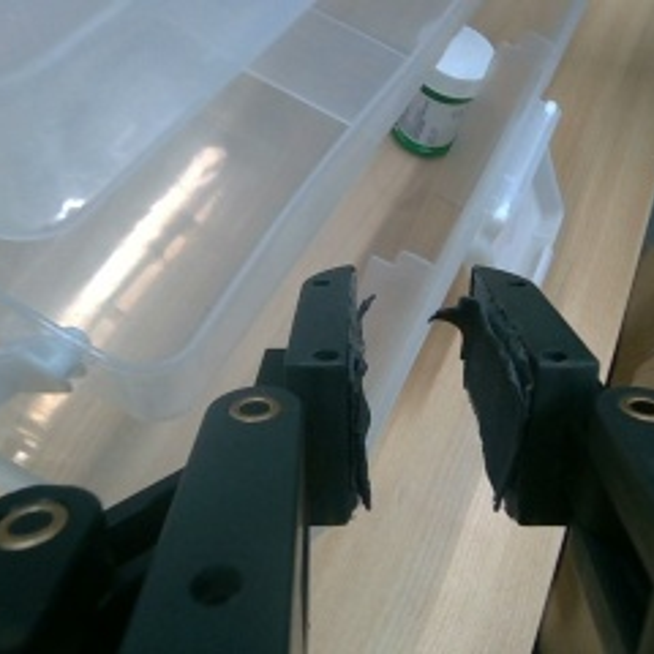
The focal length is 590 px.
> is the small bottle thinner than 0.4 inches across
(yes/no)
No
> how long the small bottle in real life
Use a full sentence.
The object referred to as the small bottle is roughly 2.5 inches long.
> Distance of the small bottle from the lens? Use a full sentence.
The small bottle lies at roughly 11.2 inches from the camera.
